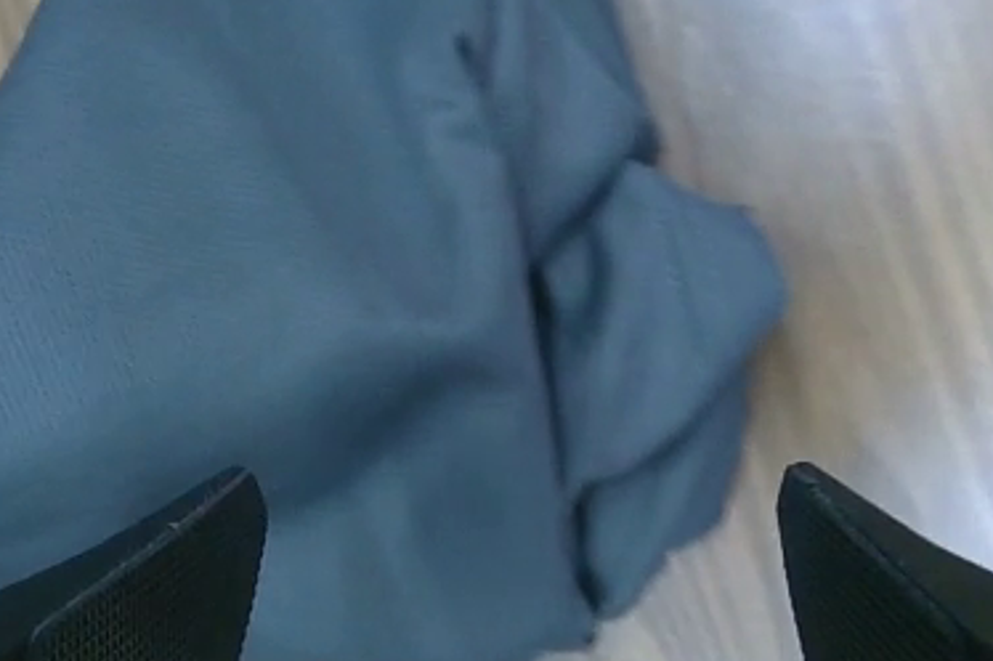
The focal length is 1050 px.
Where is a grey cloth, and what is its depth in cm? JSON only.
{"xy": [304, 205], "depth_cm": 17.0}
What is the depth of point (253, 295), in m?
0.16
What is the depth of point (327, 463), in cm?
17.8
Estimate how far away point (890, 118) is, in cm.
22.2
